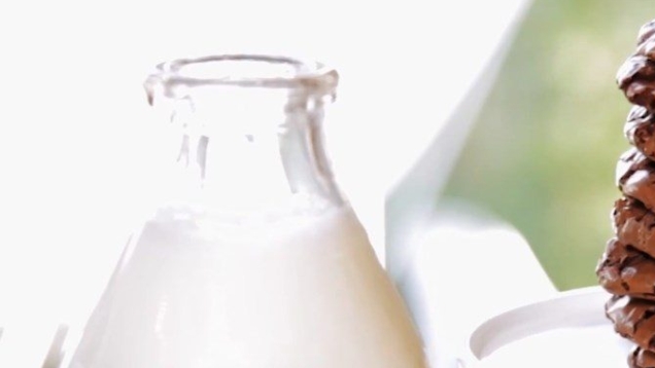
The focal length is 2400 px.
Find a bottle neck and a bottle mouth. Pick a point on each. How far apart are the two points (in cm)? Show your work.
Bottle neck: at (244, 147), depth: about 56.8 cm
Bottle mouth: at (241, 76), depth: about 55.8 cm
Offset in the image plane: about 1.6 cm
Depth offset = 56.8 - 55.8 = 1.0 cm
Straight-line distance = sqrt(offset in the image plane^2 + depth offset^2) = sqrt(1.6^2 + 1.0^2) = 1.9 cm
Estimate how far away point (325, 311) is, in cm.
57.2
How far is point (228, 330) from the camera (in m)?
0.56
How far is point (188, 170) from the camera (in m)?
0.57
